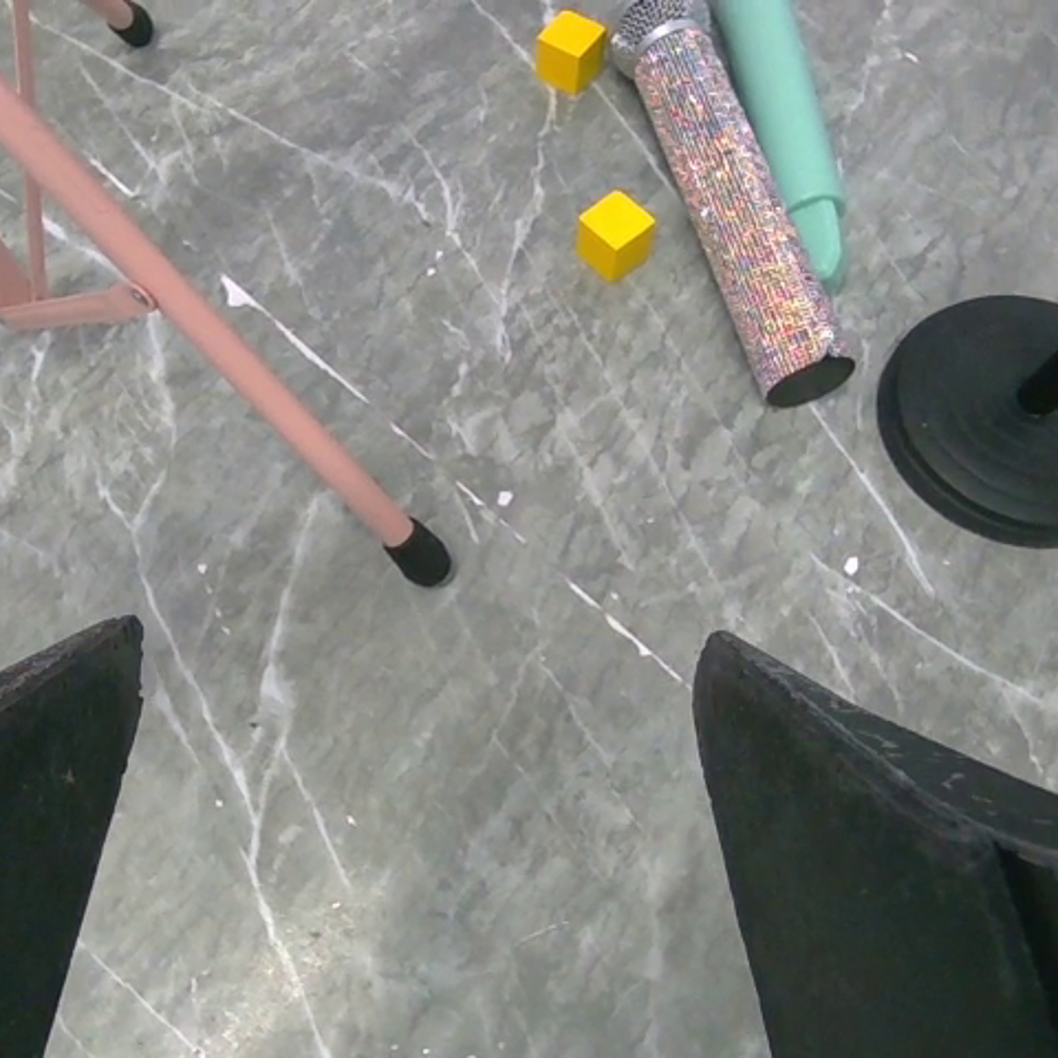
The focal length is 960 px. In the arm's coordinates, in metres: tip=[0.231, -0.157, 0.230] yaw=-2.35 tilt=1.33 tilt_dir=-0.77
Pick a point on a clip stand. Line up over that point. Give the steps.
Clip stand: pixel (1023, 408)
Spot straight below the gripper: (460, 840)
Offset right in the image ≈ 0.232 m
Offset up in the image ≈ 0.167 m
Image right, in the arm's axes = (cos(yaw), sin(yaw)) = (cos(-2.35), sin(-2.35)) = (-0.703, -0.711)
Image up, in the arm's axes = (-sin(yaw), cos(yaw)) = (0.711, -0.703)
Move = offset right · image right + offset up · image up = 0.232 · (-0.703, -0.711) + 0.167 · (0.711, -0.703) = (-0.044, -0.282) m
New position = tip + move = (0.231, -0.157) + (-0.044, -0.282) = (0.187, -0.439) m
Length of the move = √((-0.044)² + (-0.282)²) = 0.285 m
Lined up to begin with (within 0.02 m)? 0.285 ≥ 0.02, so no
